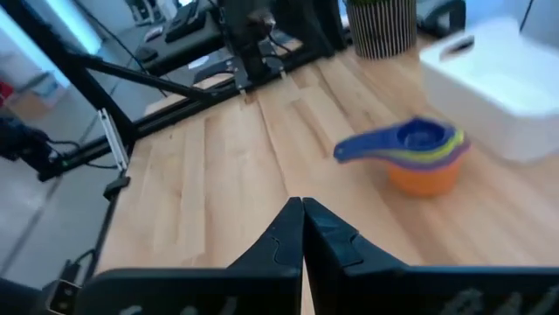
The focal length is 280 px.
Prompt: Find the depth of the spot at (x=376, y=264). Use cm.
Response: 6.0 centimeters

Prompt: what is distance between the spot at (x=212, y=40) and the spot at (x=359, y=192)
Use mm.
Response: 796 millimeters

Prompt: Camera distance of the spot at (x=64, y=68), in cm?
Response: 58.8 centimeters

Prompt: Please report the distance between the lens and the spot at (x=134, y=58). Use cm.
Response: 99.9 centimeters

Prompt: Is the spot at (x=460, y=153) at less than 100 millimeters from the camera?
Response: no

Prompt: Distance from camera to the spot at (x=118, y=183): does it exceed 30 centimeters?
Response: yes

